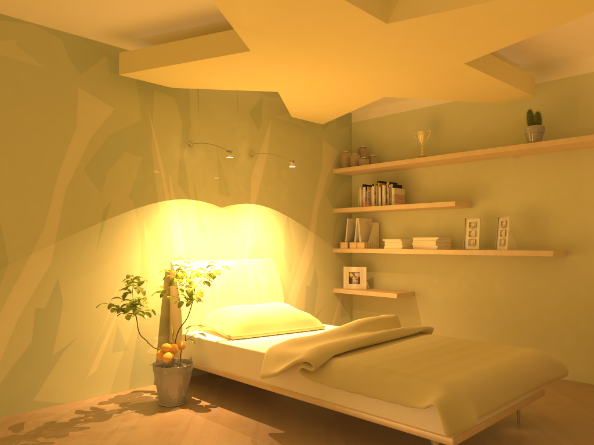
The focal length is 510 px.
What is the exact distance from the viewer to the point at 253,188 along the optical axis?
444 cm

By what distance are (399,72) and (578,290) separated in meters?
2.12

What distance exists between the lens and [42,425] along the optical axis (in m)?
2.89

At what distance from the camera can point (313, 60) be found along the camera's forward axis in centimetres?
317

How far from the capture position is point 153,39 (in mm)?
3472

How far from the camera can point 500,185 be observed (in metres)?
4.28

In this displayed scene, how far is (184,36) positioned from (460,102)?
248 cm

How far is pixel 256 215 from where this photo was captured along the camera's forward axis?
446 cm

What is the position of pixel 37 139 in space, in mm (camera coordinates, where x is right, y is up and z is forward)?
(-1618, 520, 3213)

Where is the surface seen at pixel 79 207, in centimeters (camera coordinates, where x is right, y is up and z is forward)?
(-143, 10, 339)

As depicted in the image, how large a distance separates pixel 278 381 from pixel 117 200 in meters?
1.68

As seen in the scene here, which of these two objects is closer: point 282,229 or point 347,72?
point 347,72

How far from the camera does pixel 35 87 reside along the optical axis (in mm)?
3211

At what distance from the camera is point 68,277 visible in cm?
332

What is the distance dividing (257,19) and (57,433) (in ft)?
7.97

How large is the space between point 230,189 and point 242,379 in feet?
5.50

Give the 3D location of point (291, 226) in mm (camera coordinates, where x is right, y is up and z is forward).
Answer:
(-51, -40, 4758)

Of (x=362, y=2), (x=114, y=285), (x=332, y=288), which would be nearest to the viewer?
(x=362, y=2)

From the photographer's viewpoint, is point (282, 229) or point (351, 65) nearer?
point (351, 65)

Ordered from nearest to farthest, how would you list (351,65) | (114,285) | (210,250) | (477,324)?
(351,65) → (114,285) → (210,250) → (477,324)

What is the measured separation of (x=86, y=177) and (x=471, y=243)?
3010 millimetres

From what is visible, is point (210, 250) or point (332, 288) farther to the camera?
point (332, 288)

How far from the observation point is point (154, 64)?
3.32 meters
